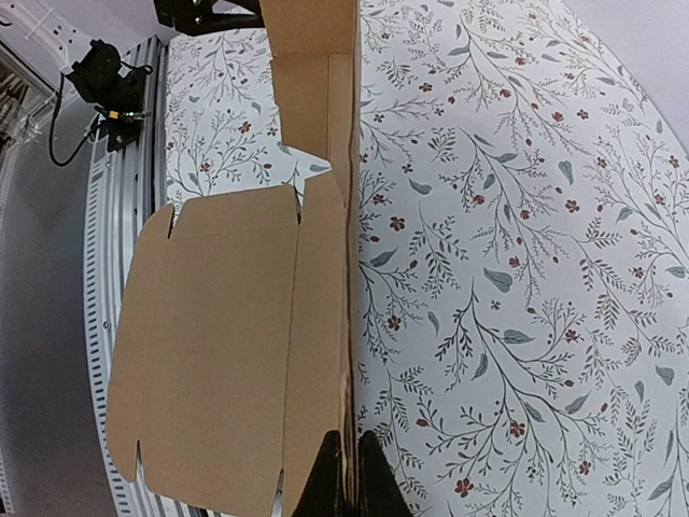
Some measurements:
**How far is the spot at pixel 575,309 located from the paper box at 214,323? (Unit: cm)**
39.0cm

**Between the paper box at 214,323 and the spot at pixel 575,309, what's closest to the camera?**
the spot at pixel 575,309

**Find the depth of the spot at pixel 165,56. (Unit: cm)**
59.0cm

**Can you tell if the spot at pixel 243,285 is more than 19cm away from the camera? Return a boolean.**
true

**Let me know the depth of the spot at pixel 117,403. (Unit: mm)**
385mm

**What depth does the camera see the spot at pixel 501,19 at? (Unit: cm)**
45.7cm

